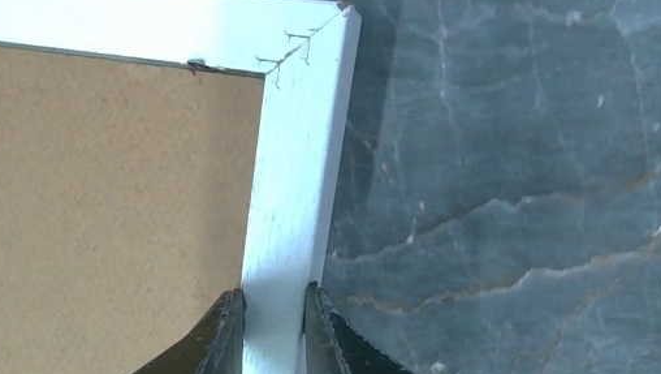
Prompt: Tell me if pixel 349,150 is beyond 0.35 m from the camera. Reply YES or NO.
Response: NO

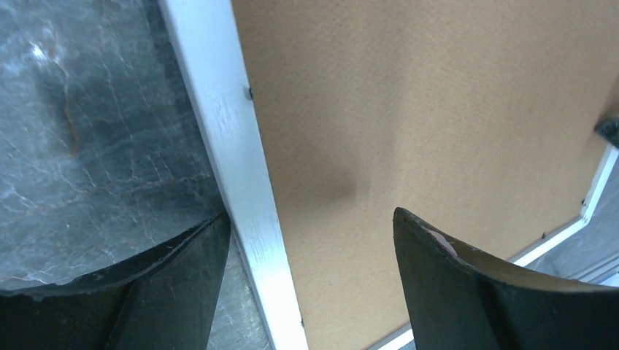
Prompt: Tell me if pixel 385,131 is beyond 0.07 m from the camera. Reply YES or NO.
Response: YES

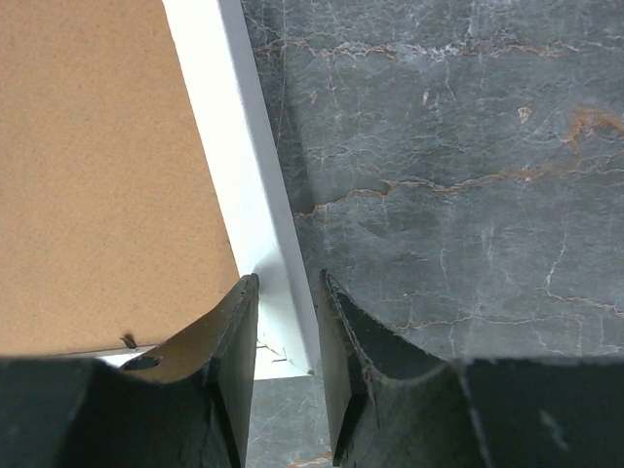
Prompt: Tell me if pixel 226,436 is beyond 0.2 m from the camera. Reply YES or NO.
Response: NO

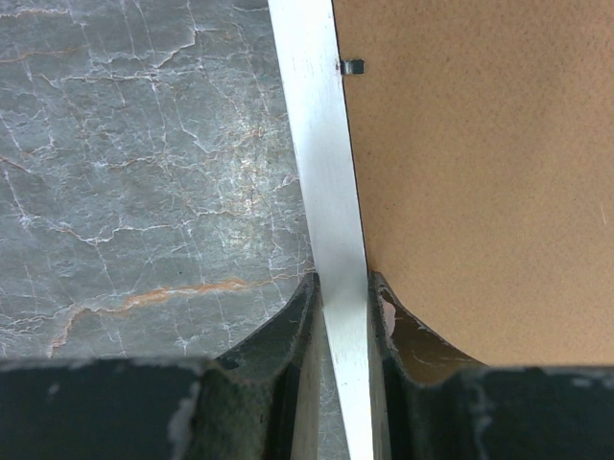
Prompt: Tell me if pixel 35,415 is beyond 0.05 m from the camera. Reply YES or NO.
Response: NO

